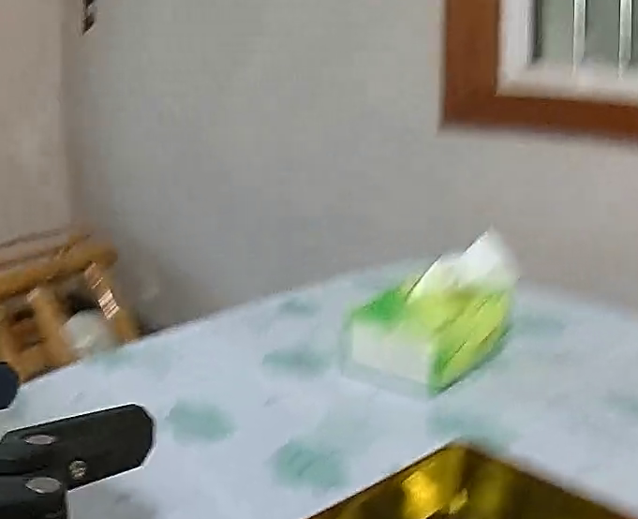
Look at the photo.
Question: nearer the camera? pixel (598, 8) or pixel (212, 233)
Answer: pixel (598, 8)

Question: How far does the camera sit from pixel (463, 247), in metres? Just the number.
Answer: 1.048

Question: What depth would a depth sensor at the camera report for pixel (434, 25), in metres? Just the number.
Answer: 1.025

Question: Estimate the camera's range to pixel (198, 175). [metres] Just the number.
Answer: 1.710

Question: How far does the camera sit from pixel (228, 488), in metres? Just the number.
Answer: 0.331

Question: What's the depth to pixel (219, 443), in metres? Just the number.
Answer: 0.384

